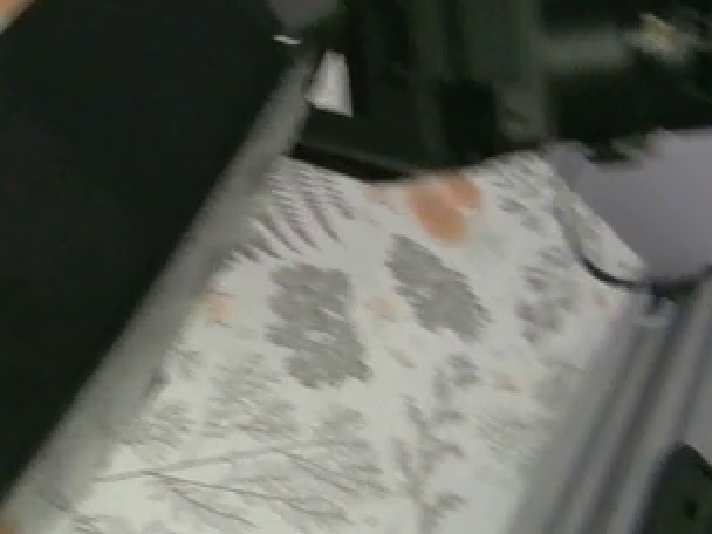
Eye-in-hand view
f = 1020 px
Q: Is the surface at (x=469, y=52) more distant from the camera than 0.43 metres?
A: nope
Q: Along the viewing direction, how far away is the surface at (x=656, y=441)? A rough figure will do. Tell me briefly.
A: Depth: 0.55 metres.
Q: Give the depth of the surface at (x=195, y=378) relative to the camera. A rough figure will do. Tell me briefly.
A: Maybe 0.38 metres.
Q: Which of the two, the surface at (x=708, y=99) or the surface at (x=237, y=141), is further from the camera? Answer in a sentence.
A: The surface at (x=708, y=99) is farther.
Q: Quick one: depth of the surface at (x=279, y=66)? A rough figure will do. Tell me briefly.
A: Somewhere near 0.16 metres.
